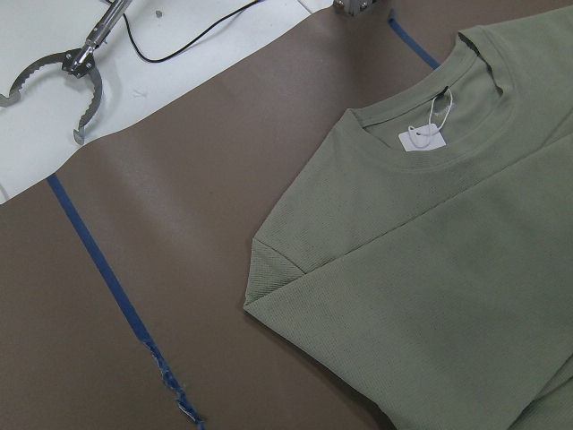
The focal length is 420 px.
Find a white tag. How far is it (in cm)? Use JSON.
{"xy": [434, 141], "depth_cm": 41.9}
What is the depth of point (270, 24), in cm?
62.0
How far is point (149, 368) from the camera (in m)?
0.352
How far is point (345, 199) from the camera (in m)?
0.400
